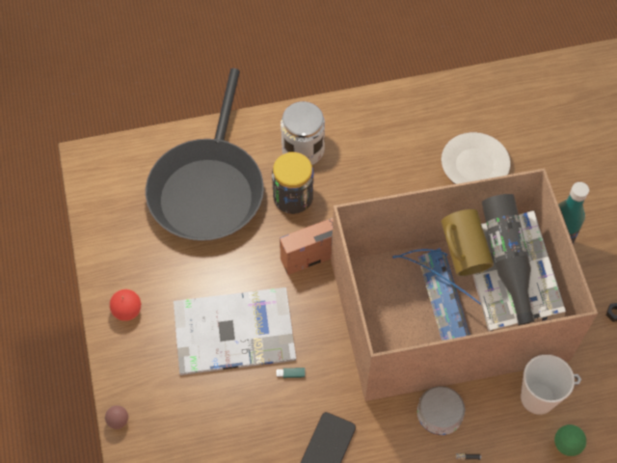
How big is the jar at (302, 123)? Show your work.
True span ≈ 10.7 cm
Edges: (302, 101), (302, 154)
Apparent span = 154 − 101 = 53 px
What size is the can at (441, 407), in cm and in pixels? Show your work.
True span ≈ 8.9 cm
Edges: (441, 386), (441, 434)
Apparent span = 434 − 386 = 48 px
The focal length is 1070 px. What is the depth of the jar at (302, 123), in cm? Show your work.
Depth = focal length × true span ÷ apparent span = 1070 × 10.7 ÷ 53 = 216.0 cm
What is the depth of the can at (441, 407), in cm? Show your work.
Depth = focal length × true span ÷ apparent span = 1070 × 8.9 ÷ 48 = 198.4 cm
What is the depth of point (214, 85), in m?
3.490
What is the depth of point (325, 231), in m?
2.054
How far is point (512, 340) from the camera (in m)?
1.868
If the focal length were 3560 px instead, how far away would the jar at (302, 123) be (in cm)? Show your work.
Depth = focal length × true span ÷ apparent span = 3560 × 10.7 ÷ 53 = 718.7 cm
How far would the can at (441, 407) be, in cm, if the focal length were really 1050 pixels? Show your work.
Depth = focal length × true span ÷ apparent span = 1050 × 8.9 ÷ 48 = 194.7 cm
